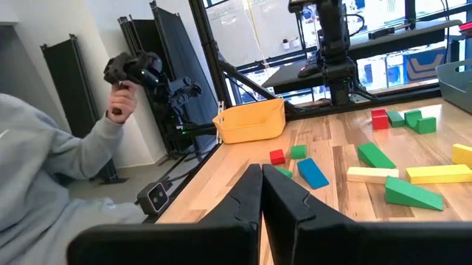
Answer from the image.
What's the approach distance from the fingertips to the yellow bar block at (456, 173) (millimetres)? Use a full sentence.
Projected onto the approach axis, the distance from the fingertips to the yellow bar block at (456, 173) comes to 194 millimetres.
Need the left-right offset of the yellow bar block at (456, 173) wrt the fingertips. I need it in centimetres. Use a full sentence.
Centering the tool tip on the yellow bar block at (456, 173) calls for a sideways translation of 28.6 centimetres to the right.
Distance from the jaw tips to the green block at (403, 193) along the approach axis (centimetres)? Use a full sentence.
In the gripper's forward direction, the gap from the tips to the green block at (403, 193) measures 17.0 centimetres.
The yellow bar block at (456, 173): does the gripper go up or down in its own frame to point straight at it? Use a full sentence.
In the gripper's frame, the vertical direction toward the yellow bar block at (456, 173) is down.
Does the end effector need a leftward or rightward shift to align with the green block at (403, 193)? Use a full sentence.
Compared with the jaws, the green block at (403, 193) is off to the right.
